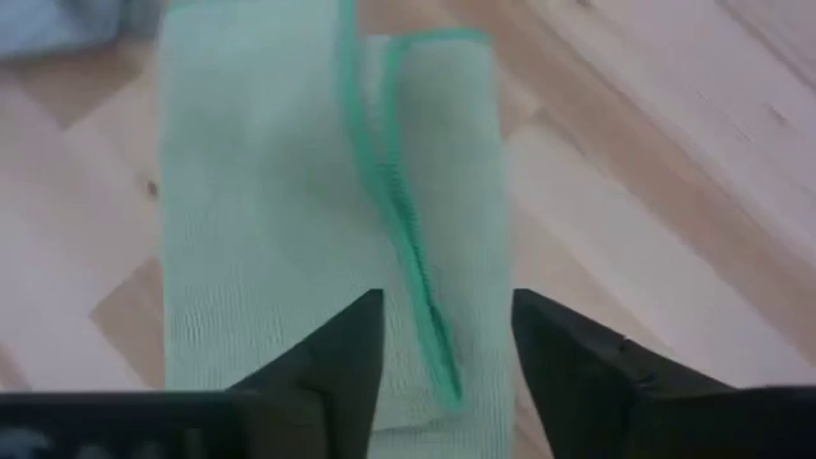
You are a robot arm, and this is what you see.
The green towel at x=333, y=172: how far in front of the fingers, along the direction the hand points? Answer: 9.5 cm
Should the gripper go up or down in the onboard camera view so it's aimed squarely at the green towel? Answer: Up
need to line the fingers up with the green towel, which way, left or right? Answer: Left
